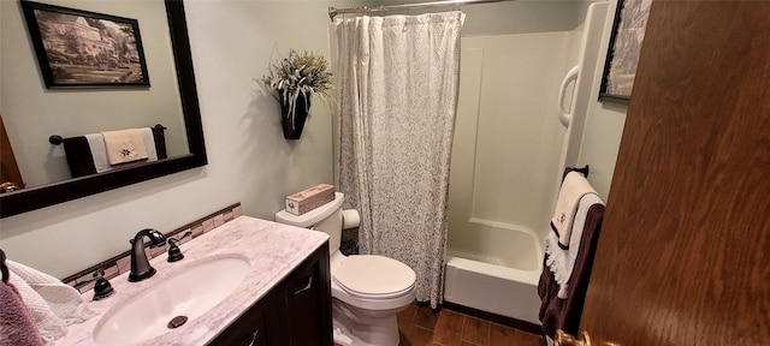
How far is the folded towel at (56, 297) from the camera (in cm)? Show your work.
Edges: (7, 259), (63, 336)
Actual span ≈ 23.1 cm
Span in the image = √((63 − 7)² + (336 − 259)²) = 95 px
Focal length ≈ 310 px
Distance from the camera = focal length × actual span / span in the image = 310 × 23.1 / 95 = 75.4 cm
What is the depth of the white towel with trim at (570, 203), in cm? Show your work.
Edges: (590, 183), (557, 242)
Actual span ≈ 25.8 cm
Span in the image = √((590 − 557)² + (242 − 183)²) = 68 px
Distance from the camera = focal length × actual span / span in the image = 310 × 25.8 / 68 = 117.6 cm
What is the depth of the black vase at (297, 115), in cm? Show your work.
Edges: (288, 92), (288, 139)
Actual span ≈ 24.8 cm
Span in the image = 139 − 92 = 47 px
Distance from the camera = focal length × actual span / span in the image = 310 × 24.8 / 47 = 163.6 cm
